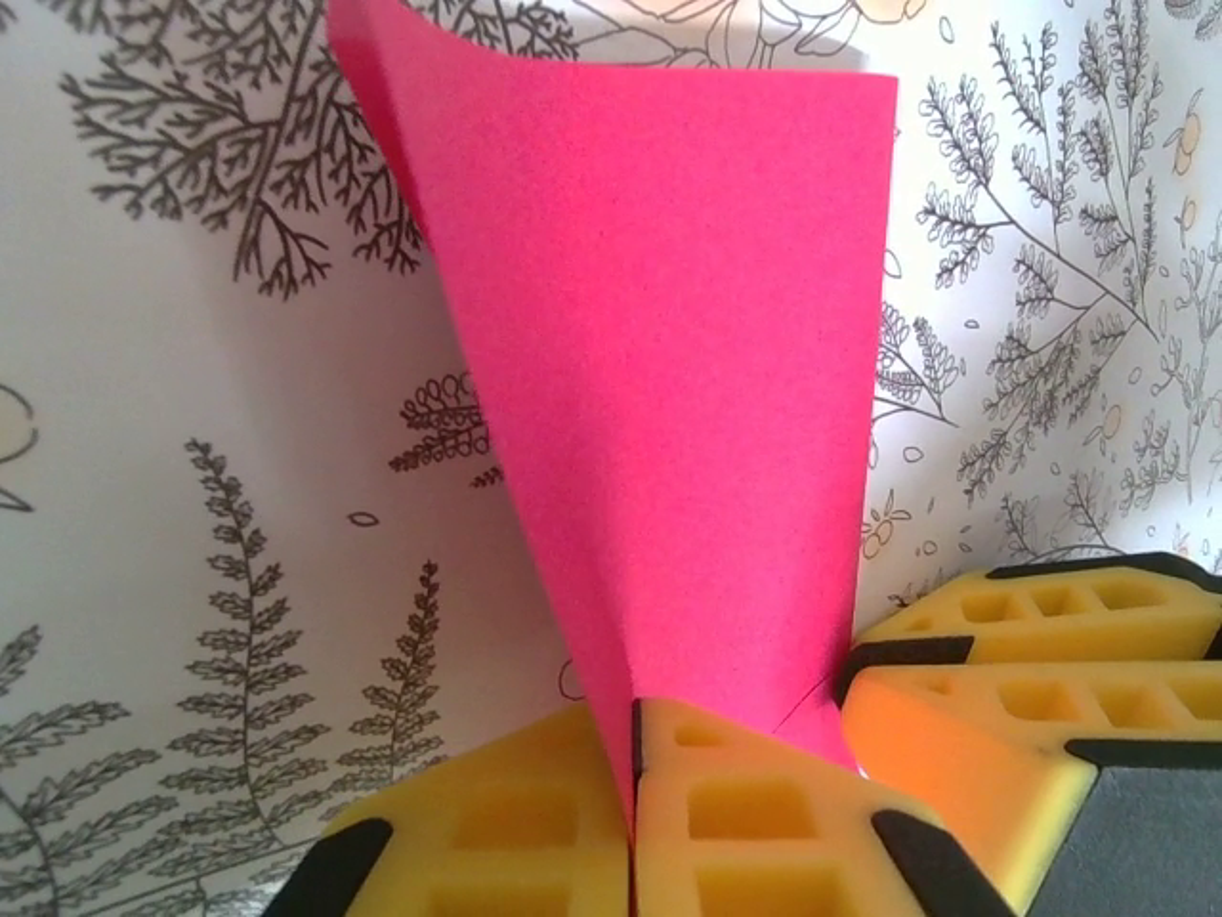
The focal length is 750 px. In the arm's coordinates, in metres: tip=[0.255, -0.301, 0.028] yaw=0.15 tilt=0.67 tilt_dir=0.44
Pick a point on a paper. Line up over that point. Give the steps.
Paper: pixel (669, 363)
Where the gripper would land: (573, 685)
Error right in the picture ≈ 0.012 m
Error up in the picture ≈ 0.045 m
Picture right, in the arm's axes = (cos(yaw), sin(yaw)) = (cos(0.15), sin(0.15)) = (0.989, 0.149)
Picture up, in the arm's axes = (-sin(yaw), cos(yaw)) = (-0.149, 0.989)
Move = error right × picture right + error up × picture up = 0.012 × (0.989, 0.149) + 0.045 × (-0.149, 0.989) = (0.005, 0.046) m
Goal = tip + move = (0.255, -0.301) + (0.005, 0.046) = (0.260, -0.255) m
Distance to move = √(0.005² + 0.046²) = 0.046 m
Lined up before the move (within 0.02 m)? 0.046 ≥ 0.02, so no
